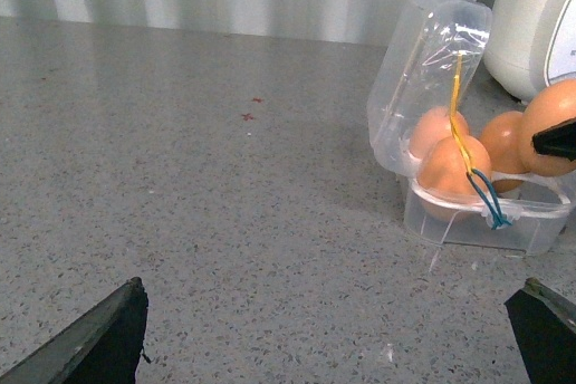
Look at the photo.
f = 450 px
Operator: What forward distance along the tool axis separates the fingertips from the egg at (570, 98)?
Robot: 0.157 metres
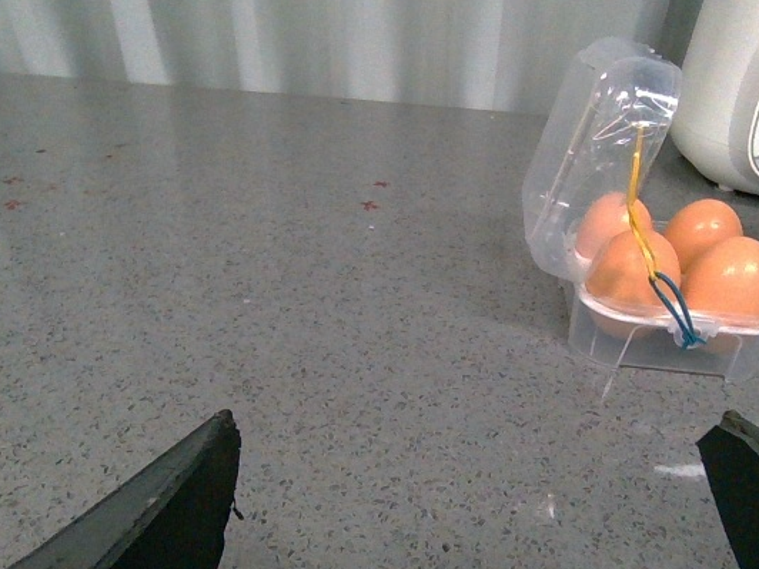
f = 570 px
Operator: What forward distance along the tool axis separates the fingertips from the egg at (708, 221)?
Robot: 0.201 metres
